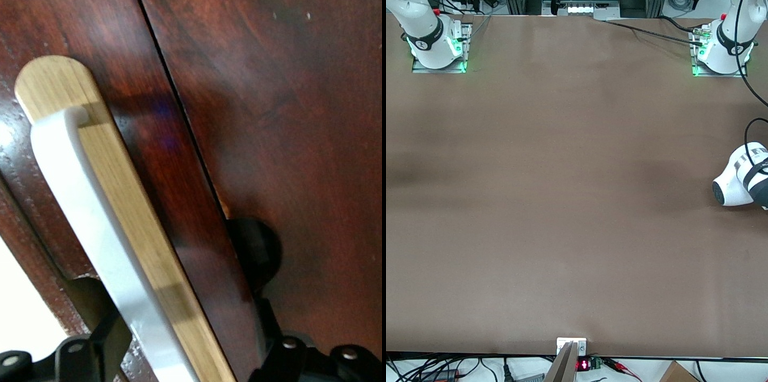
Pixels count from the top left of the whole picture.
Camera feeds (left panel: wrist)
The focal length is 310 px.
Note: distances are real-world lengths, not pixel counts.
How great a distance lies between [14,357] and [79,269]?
49 millimetres

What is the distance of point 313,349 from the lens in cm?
11.2

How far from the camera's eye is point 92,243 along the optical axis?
0.364 feet

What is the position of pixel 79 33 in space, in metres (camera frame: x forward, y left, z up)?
(0.123, 0.042, 0.060)

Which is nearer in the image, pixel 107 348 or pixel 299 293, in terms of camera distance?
pixel 107 348

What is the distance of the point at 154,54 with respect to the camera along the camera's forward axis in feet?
0.42

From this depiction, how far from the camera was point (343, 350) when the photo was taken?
0.324 ft

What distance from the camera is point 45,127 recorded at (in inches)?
4.14

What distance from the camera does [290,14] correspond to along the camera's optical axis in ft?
0.40

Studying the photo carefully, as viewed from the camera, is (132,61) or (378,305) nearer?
(132,61)

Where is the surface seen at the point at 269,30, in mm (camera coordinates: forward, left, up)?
(124, -31, 64)

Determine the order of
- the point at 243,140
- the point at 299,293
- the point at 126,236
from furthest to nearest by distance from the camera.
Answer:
the point at 299,293, the point at 243,140, the point at 126,236

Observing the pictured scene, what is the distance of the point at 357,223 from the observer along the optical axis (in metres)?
0.15

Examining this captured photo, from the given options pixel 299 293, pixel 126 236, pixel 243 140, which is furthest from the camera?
pixel 299 293

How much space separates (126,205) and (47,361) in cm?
6.3

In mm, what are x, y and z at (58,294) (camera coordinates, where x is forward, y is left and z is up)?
(154, 64, -50)

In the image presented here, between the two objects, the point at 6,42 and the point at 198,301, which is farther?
the point at 198,301

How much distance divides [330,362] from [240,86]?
0.11 m

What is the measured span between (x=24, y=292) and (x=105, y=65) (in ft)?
0.37

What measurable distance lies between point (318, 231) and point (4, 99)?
0.487ft

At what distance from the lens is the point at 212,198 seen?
0.471ft

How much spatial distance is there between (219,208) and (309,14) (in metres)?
0.09

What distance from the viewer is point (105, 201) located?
0.11 m
